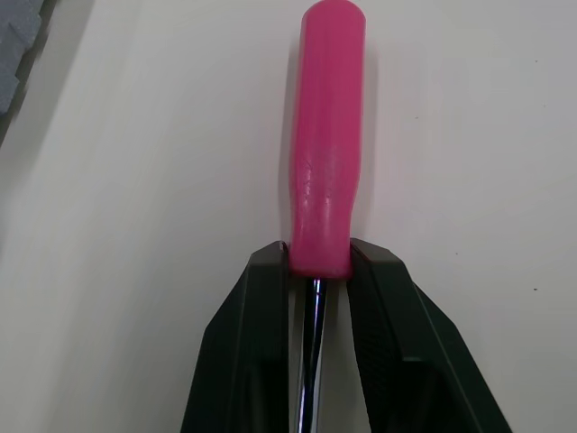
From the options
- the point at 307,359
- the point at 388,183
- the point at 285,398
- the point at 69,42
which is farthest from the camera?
the point at 69,42

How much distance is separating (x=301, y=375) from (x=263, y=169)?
0.060 meters

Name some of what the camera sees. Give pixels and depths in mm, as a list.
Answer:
- pink screwdriver (327, 135): 91 mm

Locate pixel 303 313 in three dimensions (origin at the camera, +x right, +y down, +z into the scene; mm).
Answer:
(4, 26, 96)

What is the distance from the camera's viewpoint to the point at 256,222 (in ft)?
0.346

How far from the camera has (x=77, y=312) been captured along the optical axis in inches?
3.87

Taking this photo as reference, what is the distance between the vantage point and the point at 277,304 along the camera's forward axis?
6.7 cm

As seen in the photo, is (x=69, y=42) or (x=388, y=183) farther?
(x=69, y=42)

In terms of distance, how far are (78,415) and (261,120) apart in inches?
3.82

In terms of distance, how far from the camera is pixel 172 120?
0.379 ft

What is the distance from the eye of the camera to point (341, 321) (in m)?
0.096

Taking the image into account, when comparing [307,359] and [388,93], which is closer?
[307,359]

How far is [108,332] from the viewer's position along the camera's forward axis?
0.316 ft

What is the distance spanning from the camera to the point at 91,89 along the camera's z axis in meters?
0.122

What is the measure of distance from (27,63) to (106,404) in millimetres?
122

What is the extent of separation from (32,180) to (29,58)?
52 mm

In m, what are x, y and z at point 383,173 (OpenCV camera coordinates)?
(0.029, -0.014, 0.108)

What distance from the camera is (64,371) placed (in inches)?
3.70
